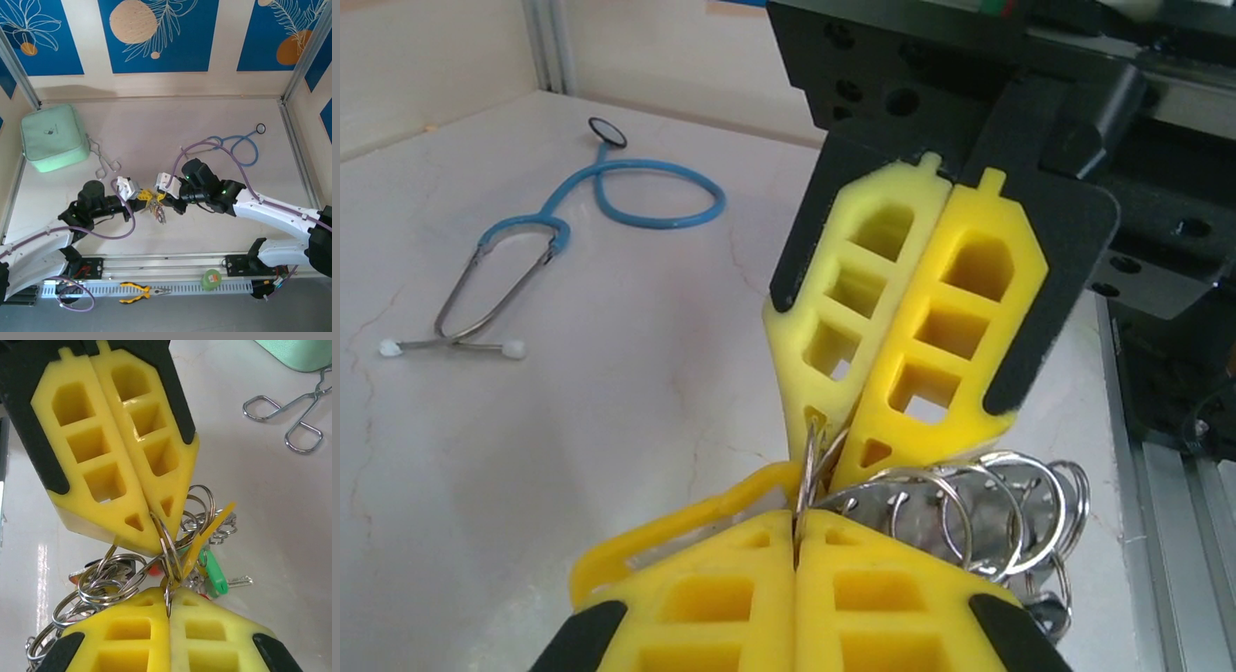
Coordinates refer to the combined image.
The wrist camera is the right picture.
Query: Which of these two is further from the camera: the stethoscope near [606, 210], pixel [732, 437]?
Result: The stethoscope near [606, 210]
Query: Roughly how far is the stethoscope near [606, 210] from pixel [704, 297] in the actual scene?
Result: 15.4 centimeters
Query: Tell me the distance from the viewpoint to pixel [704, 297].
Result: 41.2 centimeters
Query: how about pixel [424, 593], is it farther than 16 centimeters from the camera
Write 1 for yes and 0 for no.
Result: 1
